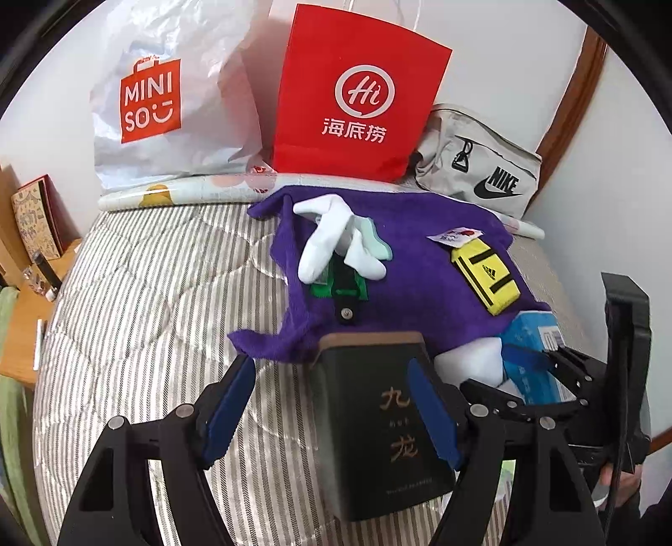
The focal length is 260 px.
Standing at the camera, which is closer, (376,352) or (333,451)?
(333,451)

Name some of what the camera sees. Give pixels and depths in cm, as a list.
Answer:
- purple towel (420, 260): 31.5 cm
- striped bed (147, 294): 21.2 cm
- dark box (378, 420): 13.6 cm
- green clip (340, 290): 24.8 cm

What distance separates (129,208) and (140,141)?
0.096m

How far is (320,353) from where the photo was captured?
0.164 m

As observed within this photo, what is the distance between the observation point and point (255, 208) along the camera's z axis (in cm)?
28.6

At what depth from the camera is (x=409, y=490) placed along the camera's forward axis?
0.112 metres

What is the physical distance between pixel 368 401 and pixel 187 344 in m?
0.158

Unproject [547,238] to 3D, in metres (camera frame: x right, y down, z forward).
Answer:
(0.638, -0.157, 0.552)

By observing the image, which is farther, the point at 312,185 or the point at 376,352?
the point at 312,185

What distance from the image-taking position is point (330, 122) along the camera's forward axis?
0.308 m

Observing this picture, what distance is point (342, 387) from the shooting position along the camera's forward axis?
14.6cm

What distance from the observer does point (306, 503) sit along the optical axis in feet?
0.472

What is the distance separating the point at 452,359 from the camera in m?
0.203

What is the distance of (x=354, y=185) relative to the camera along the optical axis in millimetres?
324

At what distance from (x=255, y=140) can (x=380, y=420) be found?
0.366 m

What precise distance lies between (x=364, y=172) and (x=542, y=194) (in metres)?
0.612

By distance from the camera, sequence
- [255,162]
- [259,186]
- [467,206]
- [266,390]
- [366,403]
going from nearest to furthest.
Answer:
[366,403]
[266,390]
[259,186]
[255,162]
[467,206]

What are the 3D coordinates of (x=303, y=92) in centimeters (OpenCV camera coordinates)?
(-3.8, -26.4, 26.5)
